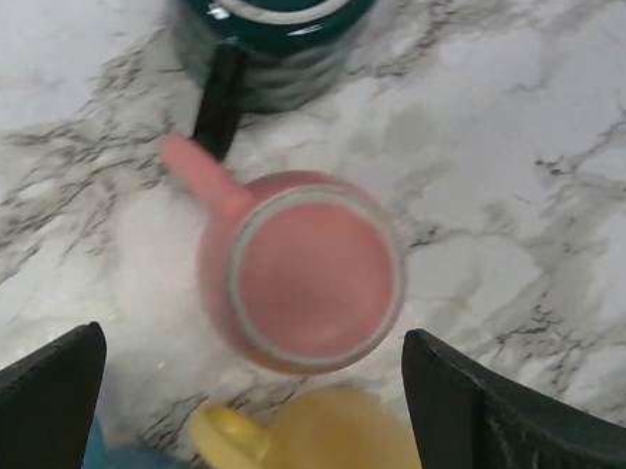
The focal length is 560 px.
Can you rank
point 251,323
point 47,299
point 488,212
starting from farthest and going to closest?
1. point 488,212
2. point 47,299
3. point 251,323

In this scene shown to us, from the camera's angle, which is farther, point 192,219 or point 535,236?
point 535,236

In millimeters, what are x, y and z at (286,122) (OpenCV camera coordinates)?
(-13, -54, 276)

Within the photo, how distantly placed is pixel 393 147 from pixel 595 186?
0.109m

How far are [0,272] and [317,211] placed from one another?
17.1cm

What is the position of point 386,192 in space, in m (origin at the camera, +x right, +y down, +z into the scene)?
(0.036, -0.021, 0.283)

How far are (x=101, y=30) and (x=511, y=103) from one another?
205mm

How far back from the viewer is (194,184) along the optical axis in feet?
0.642

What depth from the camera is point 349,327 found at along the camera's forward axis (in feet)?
0.572

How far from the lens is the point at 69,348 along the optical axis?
0.411 ft

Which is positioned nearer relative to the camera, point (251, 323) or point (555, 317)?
point (251, 323)

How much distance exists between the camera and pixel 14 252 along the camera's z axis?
25.5 cm

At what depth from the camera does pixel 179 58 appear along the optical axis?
0.868 ft

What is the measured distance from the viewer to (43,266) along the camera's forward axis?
0.842 feet

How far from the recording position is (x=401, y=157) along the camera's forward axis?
285 mm

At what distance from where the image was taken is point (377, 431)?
0.738 ft

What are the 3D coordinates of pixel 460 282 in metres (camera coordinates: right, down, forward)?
(0.074, 0.024, 0.288)

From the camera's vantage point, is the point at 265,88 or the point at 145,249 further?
the point at 145,249

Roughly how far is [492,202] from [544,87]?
64mm

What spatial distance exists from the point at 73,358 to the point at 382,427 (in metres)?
0.145

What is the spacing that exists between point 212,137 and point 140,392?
0.128m

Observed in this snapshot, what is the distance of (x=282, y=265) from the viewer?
0.564 ft

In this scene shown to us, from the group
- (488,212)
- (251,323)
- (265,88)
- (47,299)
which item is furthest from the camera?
(488,212)
